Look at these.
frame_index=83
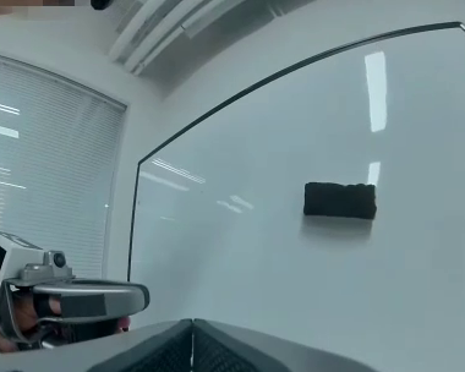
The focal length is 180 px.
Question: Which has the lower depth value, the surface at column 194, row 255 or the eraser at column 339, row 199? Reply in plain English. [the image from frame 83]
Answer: The eraser at column 339, row 199 is closer.

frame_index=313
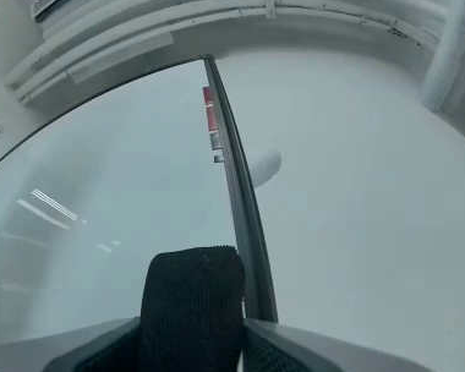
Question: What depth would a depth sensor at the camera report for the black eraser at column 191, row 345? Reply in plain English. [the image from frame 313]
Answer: Roughly 6.9 centimetres.

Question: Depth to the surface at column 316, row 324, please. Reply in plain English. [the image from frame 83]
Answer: It's roughly 25.7 centimetres from the lens.

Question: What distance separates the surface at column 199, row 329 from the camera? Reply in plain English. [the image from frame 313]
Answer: 7.5 centimetres, roughly.

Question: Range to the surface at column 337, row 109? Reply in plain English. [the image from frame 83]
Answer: Roughly 37.6 centimetres.

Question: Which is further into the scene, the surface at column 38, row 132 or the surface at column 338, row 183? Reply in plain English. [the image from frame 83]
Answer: The surface at column 38, row 132 is further away.

